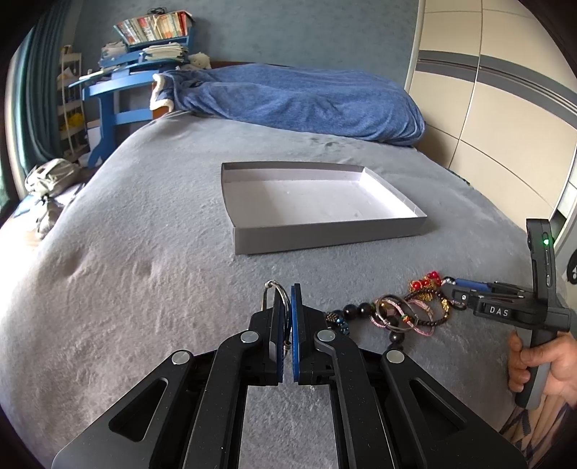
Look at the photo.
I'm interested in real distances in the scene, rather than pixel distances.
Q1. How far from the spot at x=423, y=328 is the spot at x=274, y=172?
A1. approximately 13.1in

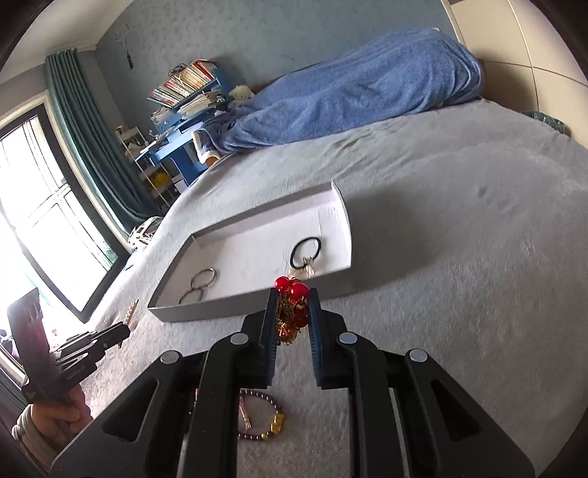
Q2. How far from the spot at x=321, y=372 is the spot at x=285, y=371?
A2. approximately 5.2in

